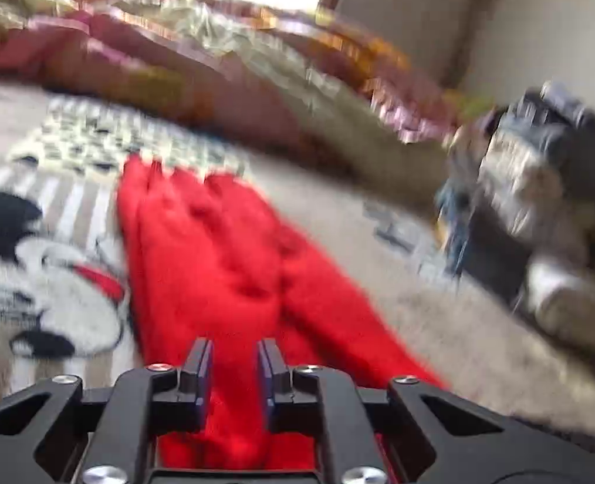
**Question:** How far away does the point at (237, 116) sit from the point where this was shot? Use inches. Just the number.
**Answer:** 31.6

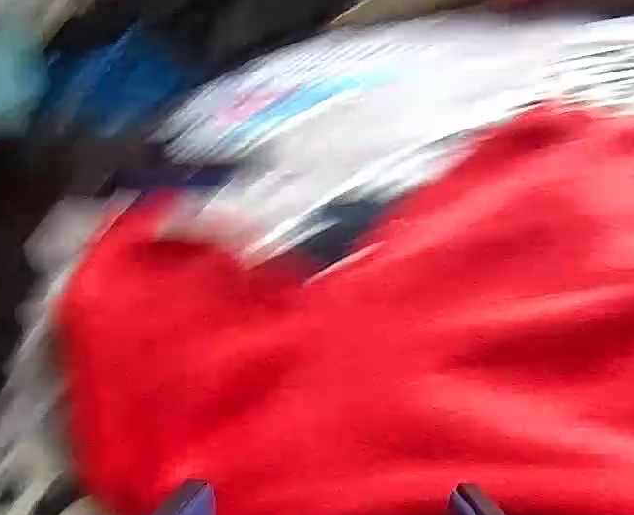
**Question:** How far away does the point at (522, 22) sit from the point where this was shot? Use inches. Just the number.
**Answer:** 31.0

